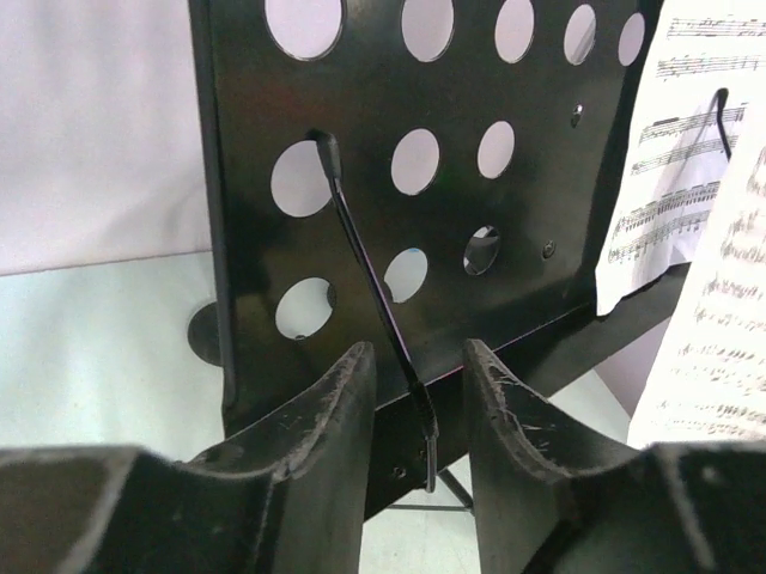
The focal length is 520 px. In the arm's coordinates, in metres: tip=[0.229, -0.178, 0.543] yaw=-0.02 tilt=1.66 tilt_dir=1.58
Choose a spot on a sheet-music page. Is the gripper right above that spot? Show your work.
Sheet-music page: at (727, 44)
Going straight down, the gripper lands: below the image
Error right in the image ≈ 0.167 m
Error up in the image ≈ 0.216 m
Image right, in the arm's axes = (cos(yaw), sin(yaw)) = (cos(-0.02), sin(-0.02)) = (1.000, -0.020)
Image up, in the arm's axes = (-sin(yaw), cos(yaw)) = (0.020, 1.000)
Move = error right * image right + error up * image up = 0.167 * (1.000, -0.020) + 0.216 * (0.020, 1.000) = (0.171, 0.213) m
New position = tip + move = (0.229, -0.178) + (0.171, 0.213) = (0.400, 0.035) m
Distance to move = sqrt(0.171^2 + 0.213^2) = 0.273 m
Lined up (within 0.02 m)? 0.273 >= 0.02, so no
